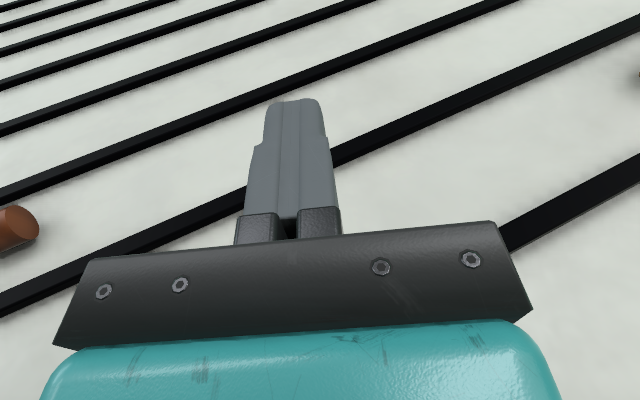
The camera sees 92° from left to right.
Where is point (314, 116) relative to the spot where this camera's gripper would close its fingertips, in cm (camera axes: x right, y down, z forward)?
(0.6, -0.3, -2.3)

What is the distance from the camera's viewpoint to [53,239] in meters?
0.366

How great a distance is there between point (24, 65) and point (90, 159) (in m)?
0.470

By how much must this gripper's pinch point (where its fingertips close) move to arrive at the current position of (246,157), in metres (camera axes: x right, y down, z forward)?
(-0.088, -0.030, 0.275)

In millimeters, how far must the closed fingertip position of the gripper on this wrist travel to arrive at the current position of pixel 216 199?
248

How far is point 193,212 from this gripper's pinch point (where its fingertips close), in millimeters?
256

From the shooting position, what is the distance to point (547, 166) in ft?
1.089

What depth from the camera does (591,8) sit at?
49.9 cm

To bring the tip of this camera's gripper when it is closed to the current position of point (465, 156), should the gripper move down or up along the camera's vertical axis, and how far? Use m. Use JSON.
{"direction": "up", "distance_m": 0.024}

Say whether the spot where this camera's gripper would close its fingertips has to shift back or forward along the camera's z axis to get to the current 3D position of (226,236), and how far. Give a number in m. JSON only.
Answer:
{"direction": "forward", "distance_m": 0.207}

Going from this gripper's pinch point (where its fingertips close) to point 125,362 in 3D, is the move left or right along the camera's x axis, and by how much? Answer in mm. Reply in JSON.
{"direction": "left", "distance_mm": 29}

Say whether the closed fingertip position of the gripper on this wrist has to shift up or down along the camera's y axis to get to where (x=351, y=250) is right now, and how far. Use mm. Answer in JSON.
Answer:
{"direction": "down", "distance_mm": 37}

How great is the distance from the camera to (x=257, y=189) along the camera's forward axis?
89mm

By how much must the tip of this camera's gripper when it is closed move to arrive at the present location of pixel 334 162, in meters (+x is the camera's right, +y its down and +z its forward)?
(0.025, -0.018, 0.232)

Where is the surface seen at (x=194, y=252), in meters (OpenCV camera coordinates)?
(-0.029, 0.012, 0.071)

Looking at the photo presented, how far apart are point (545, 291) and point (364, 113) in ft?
0.937

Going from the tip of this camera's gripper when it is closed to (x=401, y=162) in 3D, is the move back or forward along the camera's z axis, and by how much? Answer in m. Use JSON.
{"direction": "forward", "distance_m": 0.234}

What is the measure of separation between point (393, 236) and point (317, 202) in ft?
0.079

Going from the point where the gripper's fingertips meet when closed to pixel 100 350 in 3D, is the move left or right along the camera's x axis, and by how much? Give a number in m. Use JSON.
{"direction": "left", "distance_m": 0.037}

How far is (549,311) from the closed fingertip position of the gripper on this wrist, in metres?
0.256
